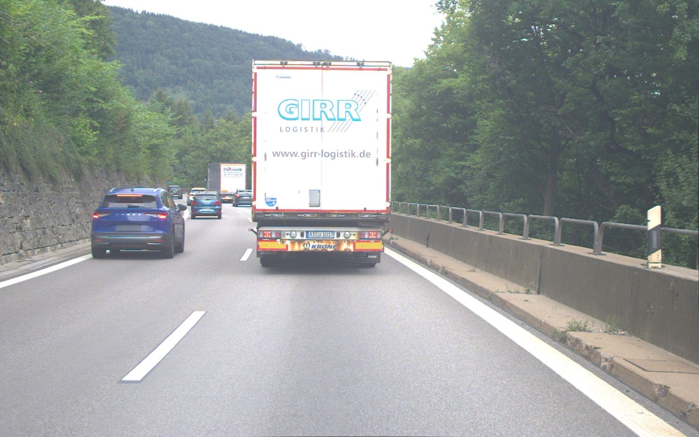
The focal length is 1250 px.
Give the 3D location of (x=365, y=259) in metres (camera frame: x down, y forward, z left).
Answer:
(0.87, 23.99, -0.35)

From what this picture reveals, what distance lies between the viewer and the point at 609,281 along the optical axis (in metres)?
14.3

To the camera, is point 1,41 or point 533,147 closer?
point 1,41

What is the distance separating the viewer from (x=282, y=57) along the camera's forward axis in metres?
22.1

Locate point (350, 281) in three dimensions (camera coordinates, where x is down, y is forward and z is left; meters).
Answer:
(1.18, 21.85, -0.06)

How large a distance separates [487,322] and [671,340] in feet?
11.6

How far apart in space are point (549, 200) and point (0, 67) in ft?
98.7

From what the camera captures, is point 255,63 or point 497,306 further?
point 255,63

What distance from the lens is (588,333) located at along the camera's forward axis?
1272 centimetres

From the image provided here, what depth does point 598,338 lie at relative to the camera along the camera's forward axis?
493 inches

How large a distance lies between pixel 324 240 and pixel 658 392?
13402mm

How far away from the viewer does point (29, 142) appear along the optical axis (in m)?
28.3

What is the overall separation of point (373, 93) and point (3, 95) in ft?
33.7

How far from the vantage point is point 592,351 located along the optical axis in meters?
11.8

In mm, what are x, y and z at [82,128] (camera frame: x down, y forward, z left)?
(-2476, 36270, 7686)

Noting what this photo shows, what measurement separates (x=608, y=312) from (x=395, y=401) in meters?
5.48

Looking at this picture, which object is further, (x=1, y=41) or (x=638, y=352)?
(x=1, y=41)

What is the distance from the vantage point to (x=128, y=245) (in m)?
26.9

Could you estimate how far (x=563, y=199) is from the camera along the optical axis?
154 feet

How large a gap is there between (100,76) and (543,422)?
3242 cm

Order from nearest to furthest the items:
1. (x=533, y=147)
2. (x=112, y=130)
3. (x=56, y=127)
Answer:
1. (x=56, y=127)
2. (x=112, y=130)
3. (x=533, y=147)

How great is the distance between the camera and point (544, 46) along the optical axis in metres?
43.4

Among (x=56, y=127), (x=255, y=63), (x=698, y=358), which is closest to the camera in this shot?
(x=698, y=358)
